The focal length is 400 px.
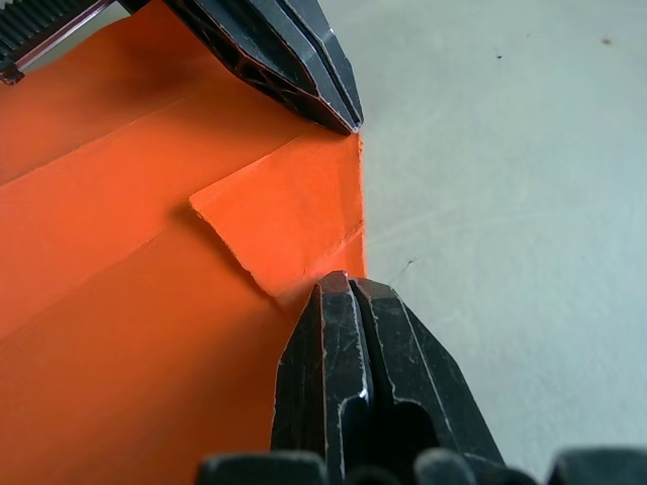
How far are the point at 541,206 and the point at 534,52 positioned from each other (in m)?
0.073

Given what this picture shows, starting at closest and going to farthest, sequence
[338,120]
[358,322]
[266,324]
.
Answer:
[358,322]
[266,324]
[338,120]

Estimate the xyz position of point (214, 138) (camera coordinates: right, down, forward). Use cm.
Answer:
(-3.6, -3.3, 13.0)

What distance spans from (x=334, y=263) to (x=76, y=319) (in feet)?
0.227

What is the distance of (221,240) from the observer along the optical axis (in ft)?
0.359

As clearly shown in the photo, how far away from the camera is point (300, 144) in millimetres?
130

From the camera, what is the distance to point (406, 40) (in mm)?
152

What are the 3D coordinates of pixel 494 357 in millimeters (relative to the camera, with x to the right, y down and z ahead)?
(41, 28, 95)

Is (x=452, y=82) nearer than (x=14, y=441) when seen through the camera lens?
No

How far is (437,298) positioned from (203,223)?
0.223 ft

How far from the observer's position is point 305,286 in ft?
0.336

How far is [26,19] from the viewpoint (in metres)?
0.117

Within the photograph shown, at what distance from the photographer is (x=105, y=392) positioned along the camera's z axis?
92 millimetres

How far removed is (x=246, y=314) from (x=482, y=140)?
0.093 metres

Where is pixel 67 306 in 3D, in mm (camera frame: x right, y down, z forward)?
(-68, 18, 104)

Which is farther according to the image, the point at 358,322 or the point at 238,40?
the point at 238,40

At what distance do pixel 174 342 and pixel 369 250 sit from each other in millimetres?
57

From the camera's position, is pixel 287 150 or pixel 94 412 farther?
pixel 287 150

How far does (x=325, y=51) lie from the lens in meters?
0.115

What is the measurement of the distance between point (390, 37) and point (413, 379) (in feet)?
0.447

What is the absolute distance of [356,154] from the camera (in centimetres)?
12.8

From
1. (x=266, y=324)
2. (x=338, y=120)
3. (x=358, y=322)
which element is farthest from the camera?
(x=338, y=120)

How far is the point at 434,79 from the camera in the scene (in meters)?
0.142
